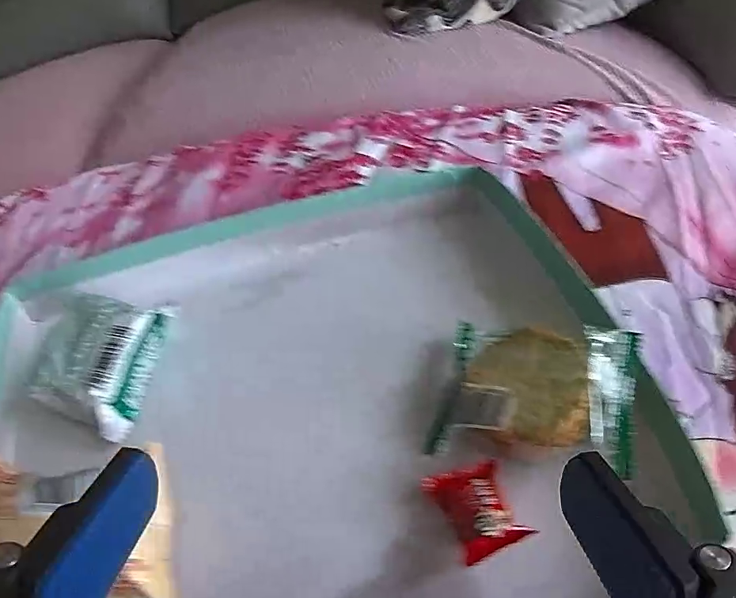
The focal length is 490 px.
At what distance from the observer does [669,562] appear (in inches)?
2.43

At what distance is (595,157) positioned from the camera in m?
0.324

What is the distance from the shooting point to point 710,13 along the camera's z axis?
0.427 metres

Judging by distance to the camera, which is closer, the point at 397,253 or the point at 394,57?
the point at 397,253

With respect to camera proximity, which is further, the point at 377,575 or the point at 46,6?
the point at 46,6

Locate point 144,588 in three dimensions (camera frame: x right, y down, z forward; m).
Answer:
(-0.075, 0.098, 0.131)

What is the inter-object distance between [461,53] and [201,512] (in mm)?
463

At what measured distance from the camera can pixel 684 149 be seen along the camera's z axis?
12.99 inches

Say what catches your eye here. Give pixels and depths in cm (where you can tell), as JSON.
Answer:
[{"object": "small red packet", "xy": [477, 511], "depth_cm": 15.1}, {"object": "beige packet", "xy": [141, 543]}, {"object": "wrapped round cookie", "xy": [536, 397], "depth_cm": 16.6}, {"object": "green-and-white packet", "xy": [102, 369], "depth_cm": 18.9}, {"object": "cloth", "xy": [702, 225], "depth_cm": 26.6}, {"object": "teal-rimmed tray", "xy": [267, 225], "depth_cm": 25.7}]

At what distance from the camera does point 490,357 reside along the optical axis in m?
0.186

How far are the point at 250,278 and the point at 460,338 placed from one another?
4.55 inches

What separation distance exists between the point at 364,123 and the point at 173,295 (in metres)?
0.209

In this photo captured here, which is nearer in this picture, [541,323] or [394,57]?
[541,323]

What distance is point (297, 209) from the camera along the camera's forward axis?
0.256 meters

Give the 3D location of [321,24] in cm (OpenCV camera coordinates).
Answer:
(-5.5, -33.7, 52.7)

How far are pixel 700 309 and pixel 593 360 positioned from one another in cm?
11.2

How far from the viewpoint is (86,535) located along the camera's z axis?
2.78 inches

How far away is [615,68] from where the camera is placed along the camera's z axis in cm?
44.4
